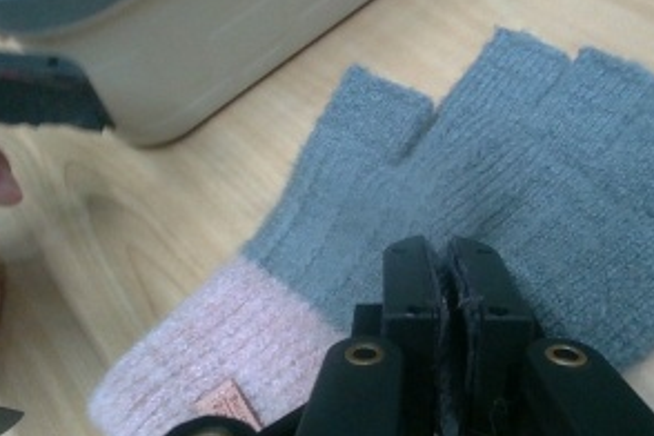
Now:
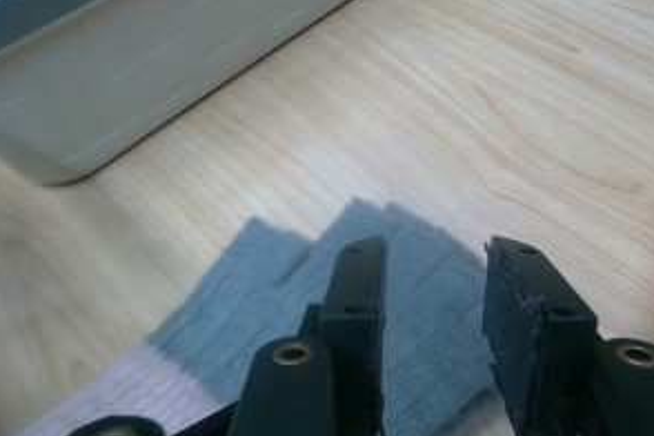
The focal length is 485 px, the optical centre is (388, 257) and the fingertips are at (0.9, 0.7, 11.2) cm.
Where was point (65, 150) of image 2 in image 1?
[163, 110]
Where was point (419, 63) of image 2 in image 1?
[513, 20]
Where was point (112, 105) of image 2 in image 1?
[209, 63]
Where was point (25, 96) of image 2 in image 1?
[134, 53]
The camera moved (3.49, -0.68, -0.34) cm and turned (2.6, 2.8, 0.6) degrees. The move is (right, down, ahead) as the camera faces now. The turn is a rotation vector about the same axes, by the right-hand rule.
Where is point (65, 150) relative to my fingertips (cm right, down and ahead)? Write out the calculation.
In image 1: (163, 110)
Lens distortion: small
Without the rotation = (163, 110) rotated by (-2.6, -2.8, -0.6) degrees = (135, 133)
Parallax in x = 135 - 65 = 70 px
Pixels from centre = 135 - 388 = -253 px
Depth = (focal length * move right - pixels from centre * move ahead) / parallax = (485 * 3.49 - (-253) * (-0.34)) / 70 = (1692.65 - 86.02) / 70 = 1606.63 / 70 = 23.0 cm
Right of the camera: about -15.5 cm
Down from the camera: about -5.1 cm
Offset = (right, down, depth) - fingertips = (-15.5, -5.1, 23.0) - (0.9, 0.7, 11.2) = (-16.4, -5.8, 11.8) cm
Would the fingertips close on that exact spot? no
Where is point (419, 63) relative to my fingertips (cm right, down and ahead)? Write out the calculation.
In image 1: (513, 20)
Lens distortion: small
Without the rotation = (513, 20) rotated by (-2.6, -2.8, -0.6) degrees = (483, 48)
Parallax in x = 483 - 419 = 64 px
Pixels from centre = 483 - 388 = 95 px
Depth = (focal length * move right - pixels from centre * move ahead) / parallax = (485 * 3.49 - 95 * (-0.34)) / 64 = (1692.65 - (-32.3)) / 64 = 1724.95 / 64 = 27.0 cm
Right of the camera = (x - centre x) * depth / focal length = (419 - 388) * 27.0 / 485 = 1.7 cm
Down from the camera = (y - centre y) * depth / focal length = (63 - 257) * 27.0 / 485 = -10.8 cm
Offset = (right, down, depth) - fingertips = (1.7, -10.8, 27.0) - (0.9, 0.7, 11.2) = (0.8, -11.5, 15.8) cm
Would the fingertips close on that exact spot? no
